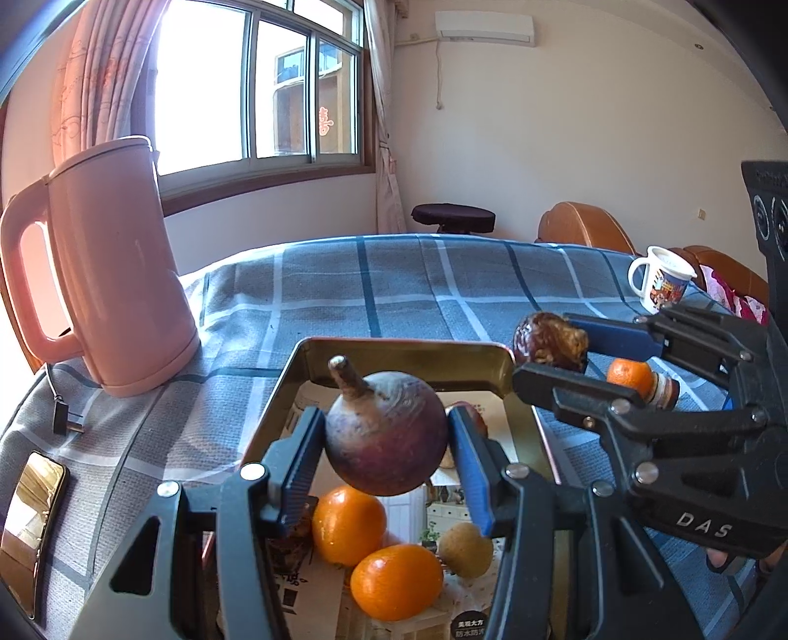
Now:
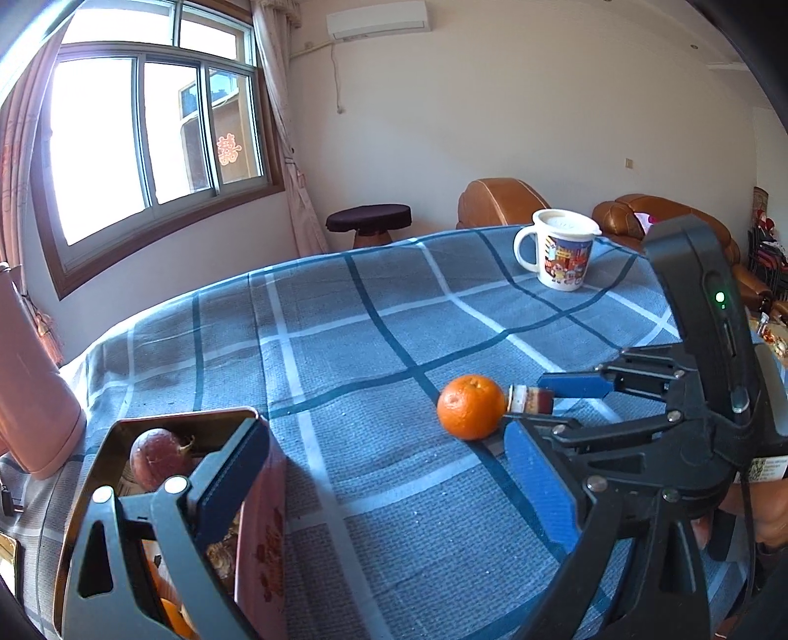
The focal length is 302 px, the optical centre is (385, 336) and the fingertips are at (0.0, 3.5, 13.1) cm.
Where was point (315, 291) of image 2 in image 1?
[481, 267]
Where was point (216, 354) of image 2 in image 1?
[390, 300]
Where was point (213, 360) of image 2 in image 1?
[386, 304]
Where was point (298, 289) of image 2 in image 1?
[466, 261]
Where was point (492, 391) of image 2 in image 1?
[647, 368]
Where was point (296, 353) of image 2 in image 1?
[477, 315]
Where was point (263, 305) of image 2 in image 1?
[434, 267]
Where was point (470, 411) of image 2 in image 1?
[637, 378]
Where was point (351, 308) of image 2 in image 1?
[512, 289]
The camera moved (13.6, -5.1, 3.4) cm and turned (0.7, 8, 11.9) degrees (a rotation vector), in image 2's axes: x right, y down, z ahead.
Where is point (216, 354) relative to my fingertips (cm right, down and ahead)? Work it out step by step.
Match in image 1: (390, 300)
Lens distortion: too large to triangulate
Estimated depth ≈ 29.3 cm
Right of the camera ≈ -18.4 cm
Down from the camera ≈ 1.9 cm
From the fingertips = (right, down, depth) - fingertips = (-18.4, 1.9, 29.3) - (0.0, 3.5, 13.1) = (-18.4, -1.6, 16.2) cm
If I closed now, would that point be between the fingertips? no
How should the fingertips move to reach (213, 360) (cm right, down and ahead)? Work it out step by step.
Match in image 1: (386, 304)
Lens distortion: too large to triangulate
Estimated depth ≈ 28.9 cm
Right of the camera ≈ -18.7 cm
Down from the camera ≈ 2.5 cm
From the fingertips = (right, down, depth) - fingertips = (-18.7, 2.5, 28.9) - (0.0, 3.5, 13.1) = (-18.7, -1.0, 15.8) cm
If I closed now, would that point be between the fingertips? no
